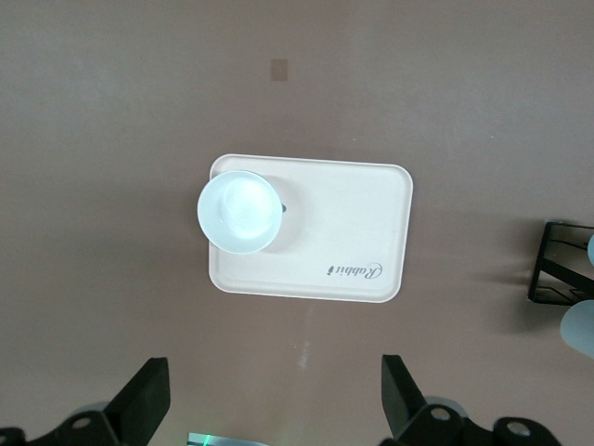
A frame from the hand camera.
I'm checking: the tray at (353, 233) further than 100 centimeters from the camera? Answer in JSON. Answer: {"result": false}
So how far is the bowl at (238, 212) from the spot at (230, 333) in centimetres? Answer in JSON. Answer: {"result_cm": 21.3}
What's the distance to the bowl at (238, 212) from the camera position in centimetres? Answer in JSON. Answer: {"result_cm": 54.8}
How far off is the spot at (316, 194) from whoever took this picture in centimetres? Answer in JSON. Answer: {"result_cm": 55.5}
How far is the spot at (521, 131) from where the picture was taken in centimetres? Answer in JSON. Answer: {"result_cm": 52.6}
